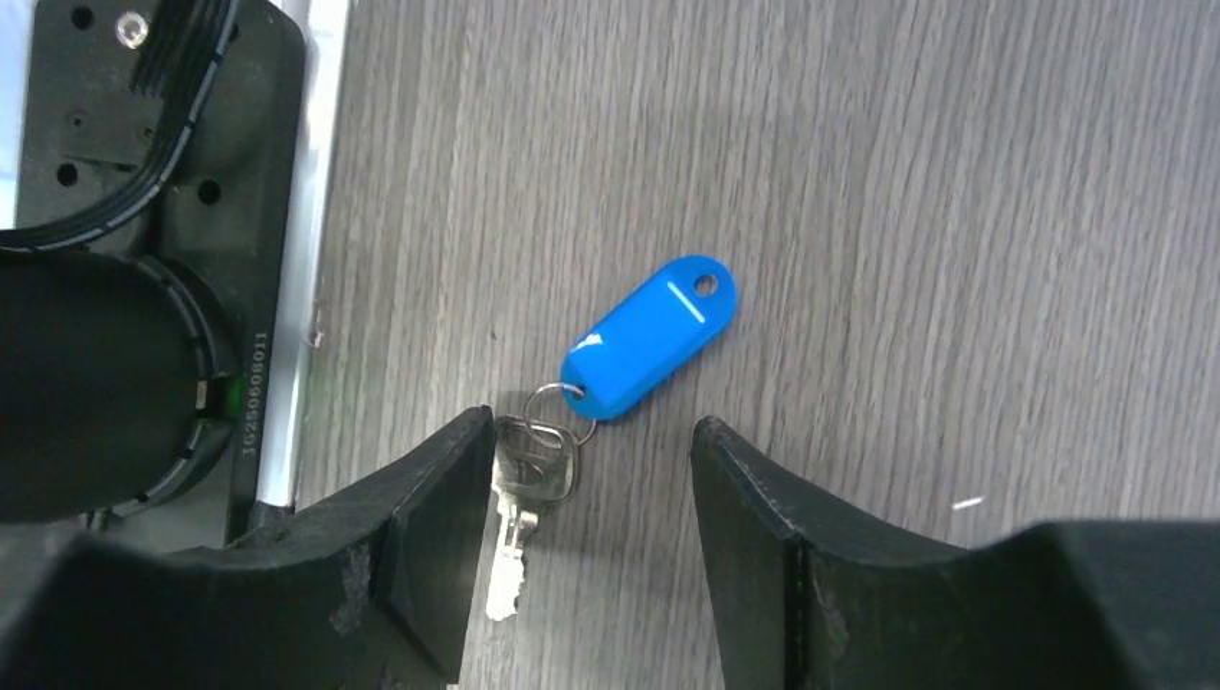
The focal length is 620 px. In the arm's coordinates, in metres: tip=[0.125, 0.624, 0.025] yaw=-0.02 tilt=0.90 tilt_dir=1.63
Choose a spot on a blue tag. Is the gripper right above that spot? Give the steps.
Blue tag: pixel (651, 339)
Spot straight below the gripper: (592, 425)
Error right in the picture ≈ 0.014 m
Error up in the picture ≈ 0.021 m
Picture right, in the arm's axes = (cos(yaw), sin(yaw)) = (cos(-0.02), sin(-0.02)) = (1.000, -0.020)
Picture up, in the arm's axes = (-sin(yaw), cos(yaw)) = (0.020, 1.000)
Move = error right × picture right + error up × picture up = 0.014 × (1.000, -0.020) + 0.021 × (0.020, 1.000) = (0.014, 0.021) m
New position = tip + move = (0.125, 0.624) + (0.014, 0.021) = (0.139, 0.645) m
Distance to move = √(0.014² + 0.021²) = 0.025 m
Lined up (within 0.02 m)? 0.025 ≥ 0.02, so no
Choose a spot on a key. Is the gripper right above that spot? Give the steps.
Key: pixel (527, 472)
Spot straight below the gripper: (592, 425)
Error right in the picture ≈ -0.017 m
Error up in the picture ≈ -0.012 m
Picture right, in the arm's axes = (cos(yaw), sin(yaw)) = (cos(-0.02), sin(-0.02)) = (1.000, -0.020)
Picture up, in the arm's axes = (-sin(yaw), cos(yaw)) = (0.020, 1.000)
Move = error right × picture right + error up × picture up = -0.017 × (1.000, -0.020) + (-0.012) × (0.020, 1.000) = (-0.017, -0.012) m
New position = tip + move = (0.125, 0.624) + (-0.017, -0.012) = (0.108, 0.612) m
Distance to move = √((-0.017)² + (-0.012)²) = 0.021 m
Lined up (within 0.02 m)? 0.021 ≥ 0.02, so no
